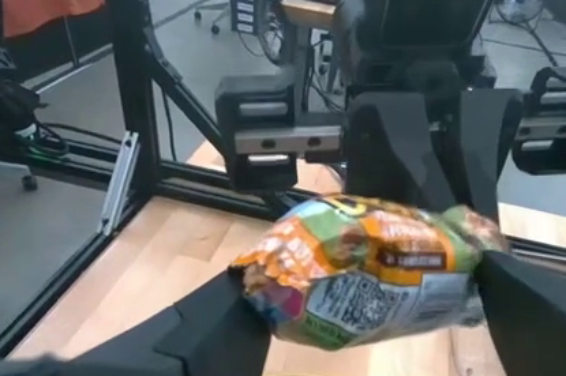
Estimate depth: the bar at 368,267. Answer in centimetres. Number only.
9.7
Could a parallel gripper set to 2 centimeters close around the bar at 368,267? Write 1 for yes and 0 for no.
0
